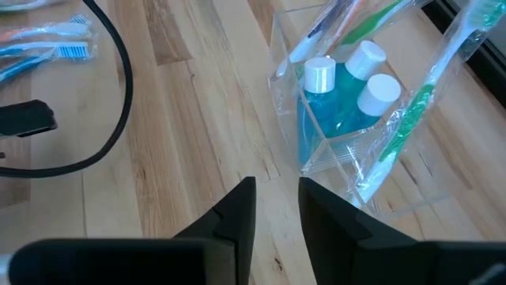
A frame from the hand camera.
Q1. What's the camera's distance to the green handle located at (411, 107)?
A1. Its depth is about 16.5 cm.

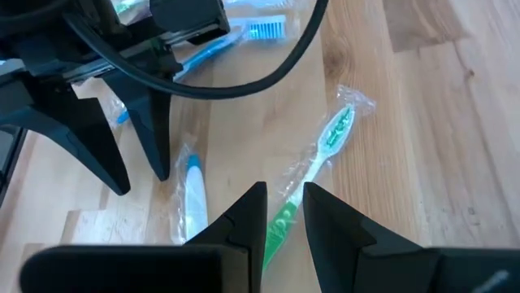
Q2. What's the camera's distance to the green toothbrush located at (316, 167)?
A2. Its depth is about 15.9 cm.

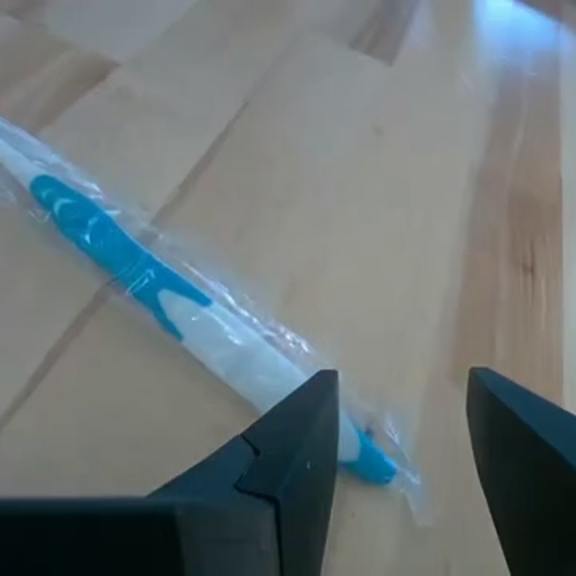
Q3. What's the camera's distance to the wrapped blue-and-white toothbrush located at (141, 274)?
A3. Its depth is about 12.8 cm.

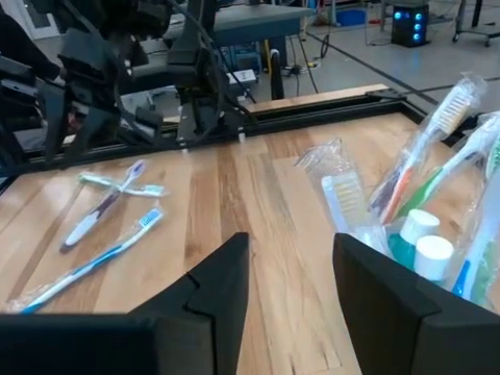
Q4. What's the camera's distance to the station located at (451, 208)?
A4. Its depth is about 39.9 cm.

